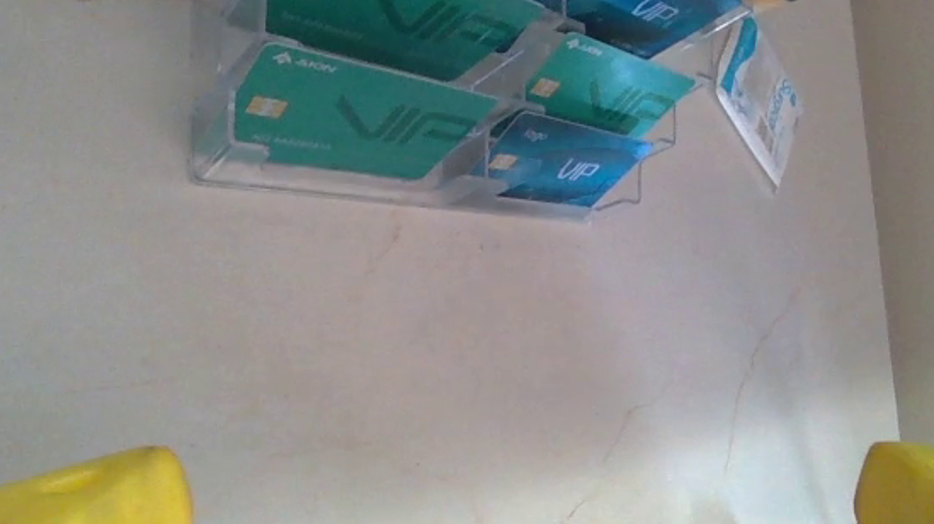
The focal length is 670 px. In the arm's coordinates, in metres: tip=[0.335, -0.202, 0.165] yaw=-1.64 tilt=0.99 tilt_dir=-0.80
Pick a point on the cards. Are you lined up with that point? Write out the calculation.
Cards: pixel (407, 11)
Going straight down, the gripper lands at: (166, 432)
Offset right in the image ≈ 0.039 m
Offset up in the image ≈ 0.126 m
Image right, in the arm's axes = (cos(yaw), sin(yaw)) = (cos(-1.64), sin(-1.64)) = (-0.069, -0.998)
Image up, in the arm's axes = (-sin(yaw), cos(yaw)) = (0.998, -0.069)
Move = offset right * image right + offset up * image up = 0.039 * (-0.069, -0.998) + 0.126 * (0.998, -0.069) = (0.123, -0.048) m
Goal = tip + move = (0.335, -0.202) + (0.123, -0.048) = (0.458, -0.250) m
Distance to move = sqrt(0.123^2 + (-0.048)^2) = 0.132 m
Lined up (within 0.02 m)? 0.132 >= 0.02, so no
